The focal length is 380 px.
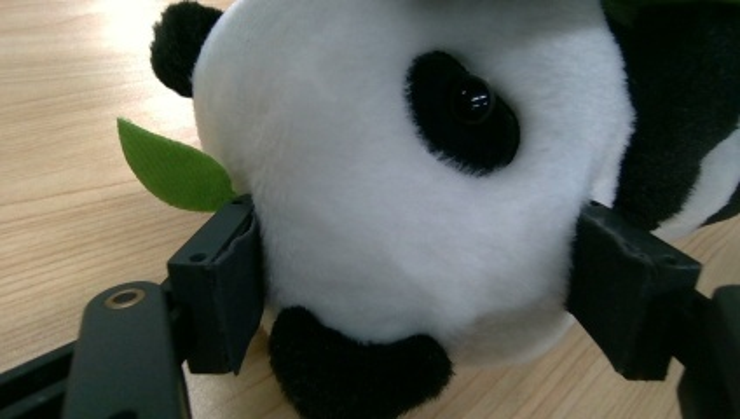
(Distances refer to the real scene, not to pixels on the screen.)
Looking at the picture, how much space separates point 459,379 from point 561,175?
0.081 metres

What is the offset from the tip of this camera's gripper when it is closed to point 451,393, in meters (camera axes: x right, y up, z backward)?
(0.018, -0.061, -0.017)

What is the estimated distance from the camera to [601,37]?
0.088 meters

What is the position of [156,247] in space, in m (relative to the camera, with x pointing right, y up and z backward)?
(-0.077, -0.013, -0.136)

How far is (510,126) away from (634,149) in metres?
0.037

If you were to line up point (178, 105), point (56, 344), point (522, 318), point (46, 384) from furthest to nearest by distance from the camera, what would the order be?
point (178, 105)
point (56, 344)
point (522, 318)
point (46, 384)

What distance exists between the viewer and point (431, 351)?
0.297 ft

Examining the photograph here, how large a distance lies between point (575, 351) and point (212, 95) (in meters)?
0.160

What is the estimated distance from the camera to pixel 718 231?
229 mm

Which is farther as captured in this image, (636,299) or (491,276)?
(491,276)

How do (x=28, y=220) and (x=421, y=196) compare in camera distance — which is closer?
(x=421, y=196)

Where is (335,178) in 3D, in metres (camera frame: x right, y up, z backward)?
(-0.008, 0.007, -0.088)

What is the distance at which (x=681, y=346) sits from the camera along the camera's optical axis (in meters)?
0.066

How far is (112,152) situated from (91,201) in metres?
0.027

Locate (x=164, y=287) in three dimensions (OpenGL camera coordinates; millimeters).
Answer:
(-39, -15, -71)

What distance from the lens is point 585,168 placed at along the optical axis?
9.2 centimetres

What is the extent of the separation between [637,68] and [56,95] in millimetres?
222

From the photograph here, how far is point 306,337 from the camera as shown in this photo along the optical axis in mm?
93

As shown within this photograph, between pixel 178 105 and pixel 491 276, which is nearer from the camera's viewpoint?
pixel 491 276

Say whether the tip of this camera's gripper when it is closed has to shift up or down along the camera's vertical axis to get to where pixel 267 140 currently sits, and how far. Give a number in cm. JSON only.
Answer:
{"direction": "up", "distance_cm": 2.0}

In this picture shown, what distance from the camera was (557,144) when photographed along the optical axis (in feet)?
0.293

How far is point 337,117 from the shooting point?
8.7cm

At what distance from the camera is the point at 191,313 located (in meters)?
0.067

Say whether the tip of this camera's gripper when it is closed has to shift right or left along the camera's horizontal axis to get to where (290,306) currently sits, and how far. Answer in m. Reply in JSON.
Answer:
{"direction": "left", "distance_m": 0.028}

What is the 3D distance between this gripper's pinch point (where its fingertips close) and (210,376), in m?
0.076

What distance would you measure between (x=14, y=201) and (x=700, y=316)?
0.645 feet

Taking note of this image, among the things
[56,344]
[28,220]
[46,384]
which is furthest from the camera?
[28,220]
